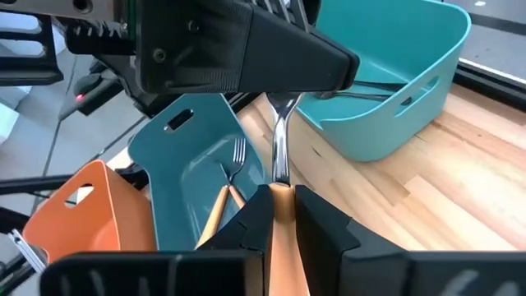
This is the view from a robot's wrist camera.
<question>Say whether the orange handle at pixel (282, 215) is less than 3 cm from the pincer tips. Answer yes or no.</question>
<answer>Yes.</answer>
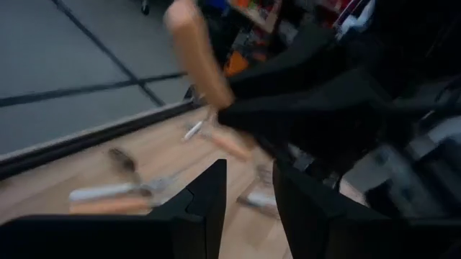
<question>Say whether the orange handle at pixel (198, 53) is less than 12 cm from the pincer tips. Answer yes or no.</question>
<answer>Yes.</answer>
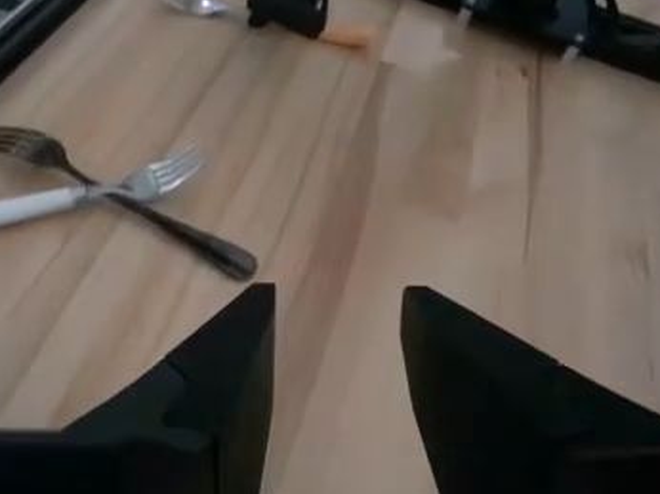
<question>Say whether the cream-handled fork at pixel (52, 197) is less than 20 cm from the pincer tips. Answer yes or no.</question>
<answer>No.</answer>
